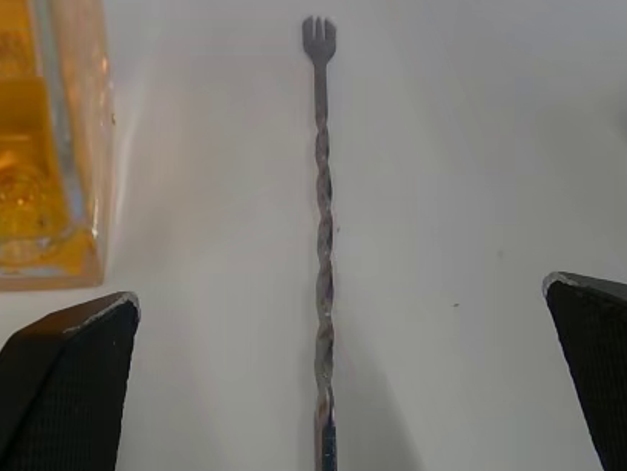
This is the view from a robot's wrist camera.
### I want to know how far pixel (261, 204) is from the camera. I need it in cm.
20.7 cm

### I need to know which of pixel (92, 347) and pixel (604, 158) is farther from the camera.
Pixel (604, 158)

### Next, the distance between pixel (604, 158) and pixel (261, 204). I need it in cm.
14.1 cm

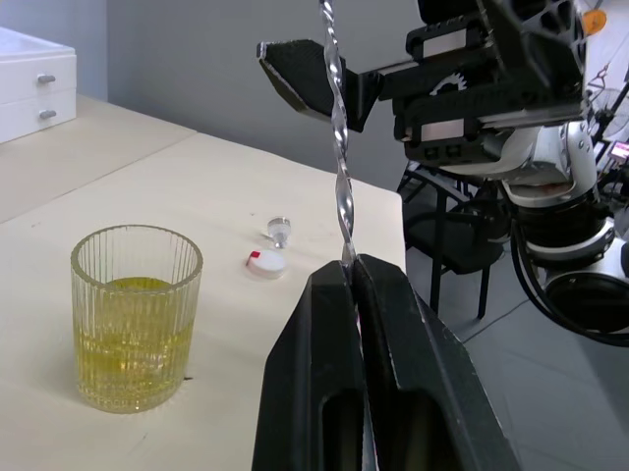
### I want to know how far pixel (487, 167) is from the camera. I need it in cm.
19.1 cm

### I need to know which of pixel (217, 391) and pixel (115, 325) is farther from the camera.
Pixel (217, 391)

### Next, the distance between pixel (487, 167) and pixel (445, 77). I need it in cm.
5.1 cm

